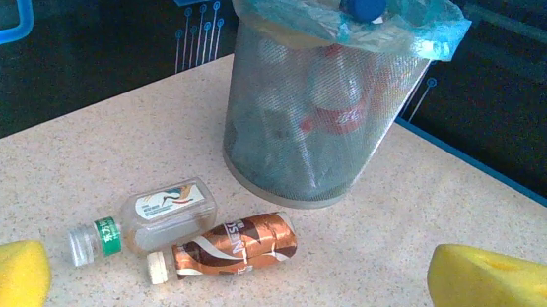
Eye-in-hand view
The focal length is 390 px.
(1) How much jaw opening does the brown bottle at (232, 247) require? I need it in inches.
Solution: about 1.9 in
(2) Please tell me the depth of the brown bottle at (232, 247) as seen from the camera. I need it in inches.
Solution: about 16.0 in
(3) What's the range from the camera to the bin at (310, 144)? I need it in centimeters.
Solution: about 45.4 cm
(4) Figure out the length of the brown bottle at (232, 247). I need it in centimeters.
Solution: about 15.9 cm
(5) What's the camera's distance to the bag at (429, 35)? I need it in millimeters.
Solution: about 352 mm
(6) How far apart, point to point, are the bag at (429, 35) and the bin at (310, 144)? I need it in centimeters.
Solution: about 17.2 cm
